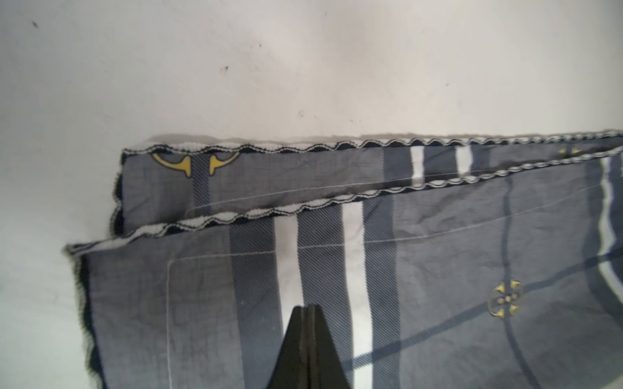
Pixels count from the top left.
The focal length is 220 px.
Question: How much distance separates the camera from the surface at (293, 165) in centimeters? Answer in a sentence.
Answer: The distance from the camera to the surface at (293, 165) is 12.3 centimetres.

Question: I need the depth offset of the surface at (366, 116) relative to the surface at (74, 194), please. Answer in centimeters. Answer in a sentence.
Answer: The difference in camera distance, the surface at (366, 116) minus the surface at (74, 194), is 4.1 centimetres.

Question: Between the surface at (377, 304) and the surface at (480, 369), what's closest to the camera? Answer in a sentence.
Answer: Looking at the surface at (377, 304) and the surface at (480, 369), the camera sits closer to the surface at (377, 304).

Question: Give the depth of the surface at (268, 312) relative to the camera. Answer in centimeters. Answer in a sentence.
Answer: The distance between the lens and the surface at (268, 312) is 11.6 centimetres.

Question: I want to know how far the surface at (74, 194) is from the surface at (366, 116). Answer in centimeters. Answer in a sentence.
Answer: distance from the surface at (74, 194) to the surface at (366, 116) is roughly 15.1 centimetres

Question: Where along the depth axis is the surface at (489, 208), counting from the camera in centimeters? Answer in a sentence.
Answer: The estimated depth of the surface at (489, 208) from the camera is 16.8 centimetres.

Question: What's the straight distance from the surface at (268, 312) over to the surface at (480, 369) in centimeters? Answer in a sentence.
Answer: In the real scene, the surface at (268, 312) and the surface at (480, 369) are separated by 17.3 centimetres, point to point.

